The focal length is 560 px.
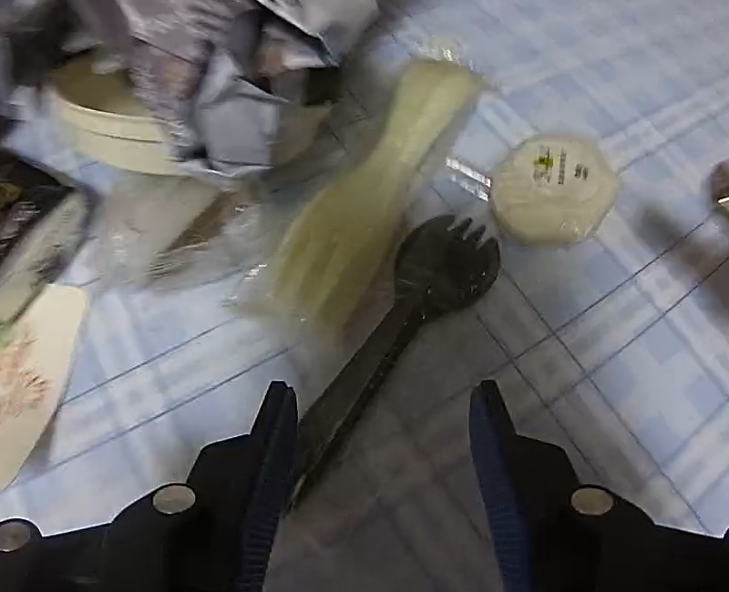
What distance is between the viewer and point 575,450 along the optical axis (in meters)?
0.136

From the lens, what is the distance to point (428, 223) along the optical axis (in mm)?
169

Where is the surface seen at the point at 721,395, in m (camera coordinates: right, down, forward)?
(0.106, 0.032, 0.142)

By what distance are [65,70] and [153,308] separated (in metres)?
0.073

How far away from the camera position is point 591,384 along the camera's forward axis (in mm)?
145

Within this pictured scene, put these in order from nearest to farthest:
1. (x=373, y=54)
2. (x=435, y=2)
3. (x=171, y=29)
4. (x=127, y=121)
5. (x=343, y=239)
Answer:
(x=171, y=29)
(x=127, y=121)
(x=343, y=239)
(x=373, y=54)
(x=435, y=2)

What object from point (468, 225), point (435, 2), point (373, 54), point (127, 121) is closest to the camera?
point (127, 121)

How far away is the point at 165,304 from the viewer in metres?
0.155

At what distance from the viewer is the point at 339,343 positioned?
15.1 centimetres

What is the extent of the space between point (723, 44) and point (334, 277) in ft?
0.839

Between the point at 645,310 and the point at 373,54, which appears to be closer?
the point at 645,310

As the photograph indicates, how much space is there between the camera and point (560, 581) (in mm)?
68

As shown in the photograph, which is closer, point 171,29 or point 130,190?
point 171,29

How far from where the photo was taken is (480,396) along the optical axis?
11.5cm

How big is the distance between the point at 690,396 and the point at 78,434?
0.172 meters

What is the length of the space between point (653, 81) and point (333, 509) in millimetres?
216

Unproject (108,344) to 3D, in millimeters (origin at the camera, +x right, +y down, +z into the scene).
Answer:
(-73, 15, 149)

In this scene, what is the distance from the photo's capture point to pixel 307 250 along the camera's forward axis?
14.4 centimetres

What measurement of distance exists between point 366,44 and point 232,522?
19.6cm

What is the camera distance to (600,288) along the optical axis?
160 mm

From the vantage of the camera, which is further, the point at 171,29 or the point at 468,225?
the point at 468,225

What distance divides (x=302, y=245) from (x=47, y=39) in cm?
8.8

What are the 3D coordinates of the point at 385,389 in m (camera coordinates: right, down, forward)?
(0.005, 0.024, 0.145)
